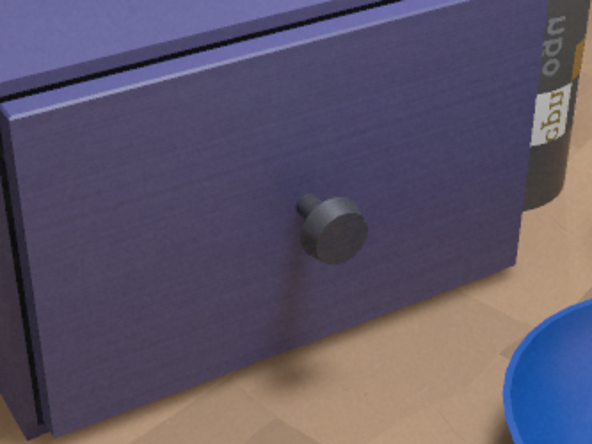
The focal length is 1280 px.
Which is farther away in this picture, the surface at column 127, row 158 or the surface at column 569, row 336?
=> the surface at column 569, row 336
What distance separates the surface at column 283, row 292 from the camera?
=> approximately 54.1 centimetres
If you measured straight from the surface at column 127, row 158 to the surface at column 569, row 336 with a ruler, what would you get?
=> approximately 20.5 centimetres
i need the depth for the surface at column 139, row 286
=> approximately 49.9 centimetres
Give the depth of the surface at column 160, row 194 relative to the camera.
=> approximately 48.1 centimetres
In this picture, how far from the camera is the surface at column 448, row 80?
=> approximately 52.8 centimetres
Tell me the distance between the camera and the surface at column 128, row 240.
=> approximately 48.5 centimetres
I'm wondering how far the surface at column 139, row 286 is from the surface at column 283, row 292.
=> approximately 7.0 centimetres
